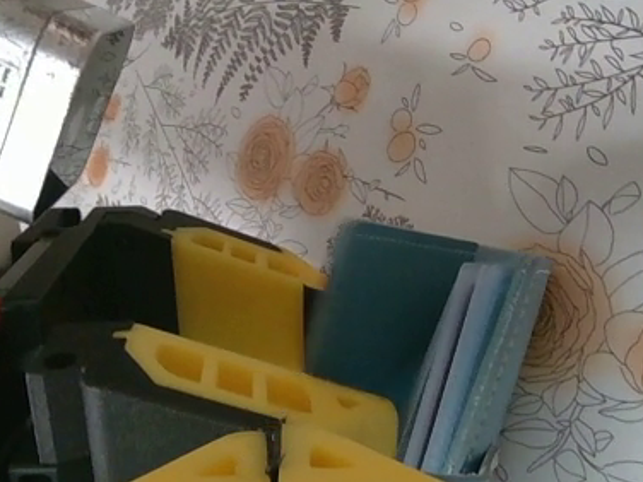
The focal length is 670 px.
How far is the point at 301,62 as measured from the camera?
29.2 centimetres

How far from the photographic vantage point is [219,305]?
192 mm

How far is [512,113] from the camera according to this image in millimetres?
213

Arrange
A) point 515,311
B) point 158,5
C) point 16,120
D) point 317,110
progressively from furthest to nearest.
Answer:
1. point 158,5
2. point 317,110
3. point 515,311
4. point 16,120

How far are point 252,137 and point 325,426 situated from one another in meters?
0.201

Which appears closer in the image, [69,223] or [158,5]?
[69,223]

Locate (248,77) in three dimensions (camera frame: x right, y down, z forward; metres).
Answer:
(-0.036, -0.080, 0.320)

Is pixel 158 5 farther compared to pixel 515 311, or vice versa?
pixel 158 5

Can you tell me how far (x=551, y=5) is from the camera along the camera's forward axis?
0.683 ft

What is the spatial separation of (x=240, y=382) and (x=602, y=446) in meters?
0.102

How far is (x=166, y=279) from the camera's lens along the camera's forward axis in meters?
0.189

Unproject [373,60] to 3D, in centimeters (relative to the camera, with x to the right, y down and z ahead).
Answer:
(2.0, -7.0, 26.0)

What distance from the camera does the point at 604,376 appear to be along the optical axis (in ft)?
0.600

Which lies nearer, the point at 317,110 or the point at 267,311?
the point at 267,311

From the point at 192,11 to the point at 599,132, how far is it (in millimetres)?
254

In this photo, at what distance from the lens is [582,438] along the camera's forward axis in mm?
185

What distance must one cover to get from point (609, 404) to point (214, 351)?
0.107 m

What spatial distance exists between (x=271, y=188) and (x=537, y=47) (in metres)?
0.129

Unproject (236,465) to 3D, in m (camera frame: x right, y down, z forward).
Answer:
(-0.010, 0.027, 0.080)

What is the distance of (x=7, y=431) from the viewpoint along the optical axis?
13.8 centimetres

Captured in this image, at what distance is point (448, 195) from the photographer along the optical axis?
226 mm

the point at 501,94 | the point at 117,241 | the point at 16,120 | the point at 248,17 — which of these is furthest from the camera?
the point at 248,17

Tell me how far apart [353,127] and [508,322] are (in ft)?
0.420
